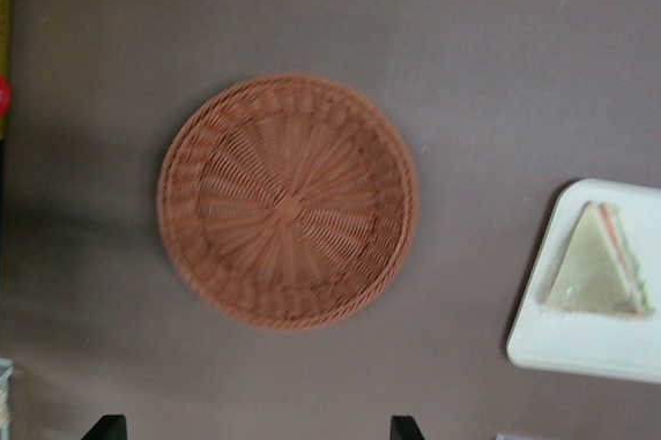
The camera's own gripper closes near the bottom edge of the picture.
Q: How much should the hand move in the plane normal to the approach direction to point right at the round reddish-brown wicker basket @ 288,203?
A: right 0.006 m; up 0.080 m
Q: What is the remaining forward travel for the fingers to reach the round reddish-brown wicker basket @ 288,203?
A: about 0.403 m
